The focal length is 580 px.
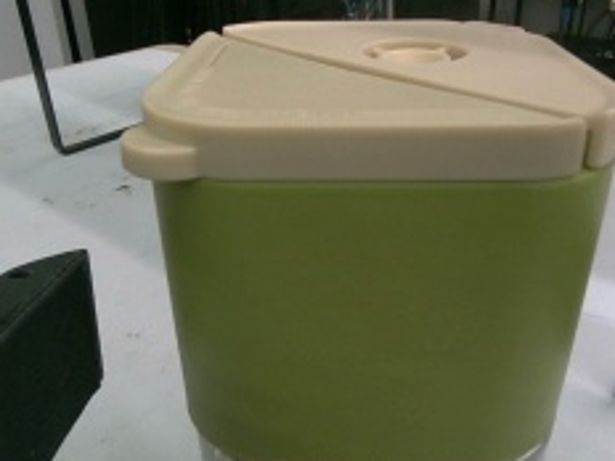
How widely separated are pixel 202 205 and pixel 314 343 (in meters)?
0.023

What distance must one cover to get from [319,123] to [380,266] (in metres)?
0.018

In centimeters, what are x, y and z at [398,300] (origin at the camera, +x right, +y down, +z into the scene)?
(1.1, 0.8, 6.9)

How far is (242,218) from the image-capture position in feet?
0.216

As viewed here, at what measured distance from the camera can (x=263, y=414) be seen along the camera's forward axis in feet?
0.264

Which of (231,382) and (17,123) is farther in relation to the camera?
(17,123)

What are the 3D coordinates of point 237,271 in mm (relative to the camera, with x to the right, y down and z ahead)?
(-8, 5, 69)

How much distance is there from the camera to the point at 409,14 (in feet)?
7.743

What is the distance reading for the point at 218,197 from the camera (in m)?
0.065

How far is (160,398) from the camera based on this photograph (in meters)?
0.195

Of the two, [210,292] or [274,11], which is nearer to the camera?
[210,292]

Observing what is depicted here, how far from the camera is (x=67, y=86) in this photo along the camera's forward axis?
0.544 meters

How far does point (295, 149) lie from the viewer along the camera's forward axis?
0.062 meters

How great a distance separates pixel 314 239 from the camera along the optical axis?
0.066m

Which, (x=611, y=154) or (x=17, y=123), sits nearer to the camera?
(x=611, y=154)

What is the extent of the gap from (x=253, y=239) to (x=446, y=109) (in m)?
0.026

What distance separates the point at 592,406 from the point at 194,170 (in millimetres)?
173
